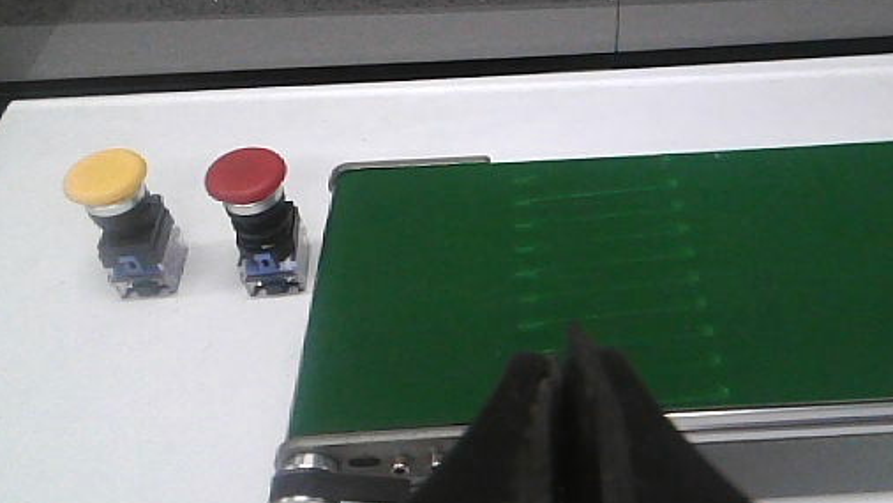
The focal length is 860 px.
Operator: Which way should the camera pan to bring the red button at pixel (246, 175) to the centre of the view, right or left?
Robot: left
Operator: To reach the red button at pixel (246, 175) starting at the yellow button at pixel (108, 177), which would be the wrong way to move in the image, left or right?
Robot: left
